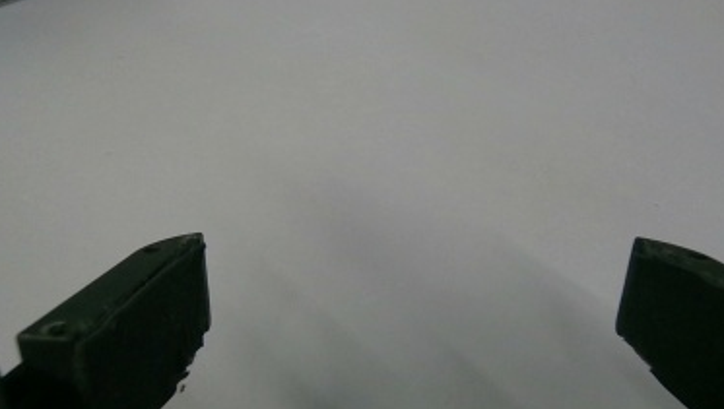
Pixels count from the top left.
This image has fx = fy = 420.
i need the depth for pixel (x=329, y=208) 6.5 inches or so.
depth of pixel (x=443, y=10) The camera is 10.4 inches from pixel (x=443, y=10).
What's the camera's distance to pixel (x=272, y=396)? Around 4.8 inches.
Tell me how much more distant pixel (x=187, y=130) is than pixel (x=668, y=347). by 4.6 inches
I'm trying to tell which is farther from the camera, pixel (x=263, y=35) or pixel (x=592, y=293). That would be pixel (x=263, y=35).
